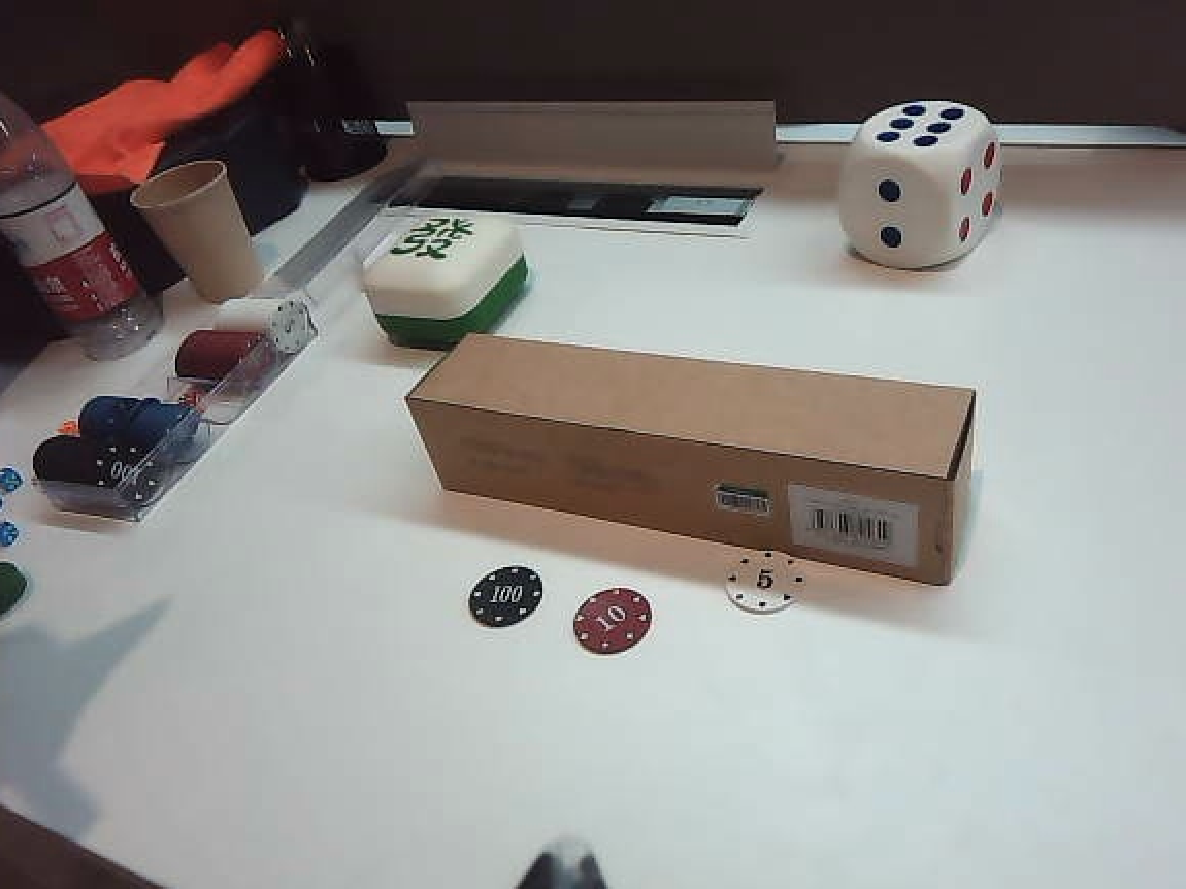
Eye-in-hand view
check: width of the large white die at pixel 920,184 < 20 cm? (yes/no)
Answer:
Yes
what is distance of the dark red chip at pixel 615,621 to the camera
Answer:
Roughly 45.5 cm
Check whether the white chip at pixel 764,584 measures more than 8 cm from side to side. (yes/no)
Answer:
No
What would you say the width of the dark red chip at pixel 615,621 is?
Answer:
Roughly 3.8 cm
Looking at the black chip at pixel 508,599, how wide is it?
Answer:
Roughly 3.9 cm
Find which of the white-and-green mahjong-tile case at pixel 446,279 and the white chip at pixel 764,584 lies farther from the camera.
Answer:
The white-and-green mahjong-tile case
